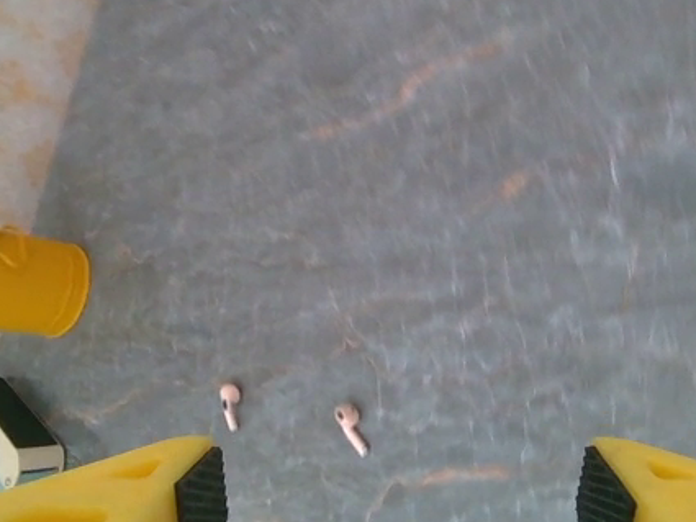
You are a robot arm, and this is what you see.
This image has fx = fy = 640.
Prompt: Is the surface at 310,17 or is the tiny earbud seen at 349,427 the farther one from the camera? Reply in plain English.
Response: Looking at the surface at 310,17 and the tiny earbud seen at 349,427, the one further back is the surface at 310,17.

Prompt: Is the surface at 501,287 or is the surface at 31,103 the farther one from the camera? Reply in plain English.
Response: Looking at the surface at 501,287 and the surface at 31,103, the one further back is the surface at 31,103.

Prompt: Is the tabletop seen at 524,82 or is the surface at 38,504 the farther one from the camera? Reply in plain English.
Response: Looking at the tabletop seen at 524,82 and the surface at 38,504, the one further back is the tabletop seen at 524,82.

Prompt: Is the surface at 474,90 or is the surface at 216,17 the farther one from the camera? Reply in plain English.
Response: Looking at the surface at 474,90 and the surface at 216,17, the one further back is the surface at 216,17.

Prompt: What's the distance to the surface at 393,491 from the camera position? Reply in plain English.
Response: The photo places the surface at 393,491 at a depth of 40 cm.

Prompt: Taking depth into account, what's the distance between the surface at 393,491 and the tabletop seen at 524,82? Reply in plain English.
Response: The segment joining the surface at 393,491 and the tabletop seen at 524,82 has a length of 27 cm.

Prompt: How far are the surface at 38,504 and the tiny earbud seen at 349,427 from each other? Reply in plain English.
Response: distance from the surface at 38,504 to the tiny earbud seen at 349,427 is roughly 35 cm

